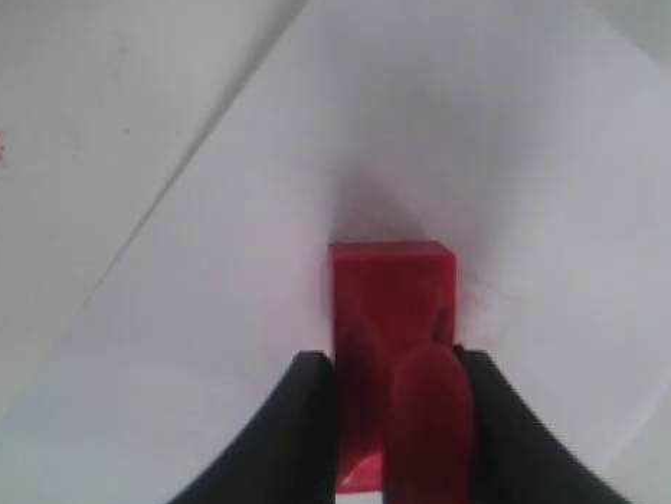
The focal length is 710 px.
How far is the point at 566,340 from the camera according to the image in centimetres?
17.8

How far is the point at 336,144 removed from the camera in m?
0.146

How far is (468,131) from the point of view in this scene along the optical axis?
0.521ft

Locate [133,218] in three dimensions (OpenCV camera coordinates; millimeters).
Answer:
(-36, -6, 131)

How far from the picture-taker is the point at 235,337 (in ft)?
0.465

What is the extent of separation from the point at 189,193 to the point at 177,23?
31 mm

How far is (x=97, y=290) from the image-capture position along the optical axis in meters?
0.130

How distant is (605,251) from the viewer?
180 mm

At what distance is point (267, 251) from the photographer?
0.142 meters

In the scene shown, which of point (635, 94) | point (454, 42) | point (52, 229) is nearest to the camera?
point (52, 229)

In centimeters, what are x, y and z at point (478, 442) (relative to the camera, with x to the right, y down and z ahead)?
(1.8, 2.4, 9.0)

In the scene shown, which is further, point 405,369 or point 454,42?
point 454,42

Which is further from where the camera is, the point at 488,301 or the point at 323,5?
the point at 488,301

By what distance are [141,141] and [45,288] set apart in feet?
0.099

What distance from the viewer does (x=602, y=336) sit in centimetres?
18.3

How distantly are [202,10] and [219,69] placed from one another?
1.1cm

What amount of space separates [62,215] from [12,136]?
1.5 centimetres

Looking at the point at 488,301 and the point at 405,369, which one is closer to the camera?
the point at 405,369

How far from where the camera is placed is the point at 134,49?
128mm

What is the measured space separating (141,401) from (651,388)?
0.135m

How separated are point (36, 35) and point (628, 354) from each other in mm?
157

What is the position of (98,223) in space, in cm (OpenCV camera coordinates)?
(-4.2, -0.5, 12.9)

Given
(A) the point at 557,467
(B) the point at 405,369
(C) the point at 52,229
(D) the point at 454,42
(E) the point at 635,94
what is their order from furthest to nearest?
(E) the point at 635,94, (D) the point at 454,42, (C) the point at 52,229, (B) the point at 405,369, (A) the point at 557,467
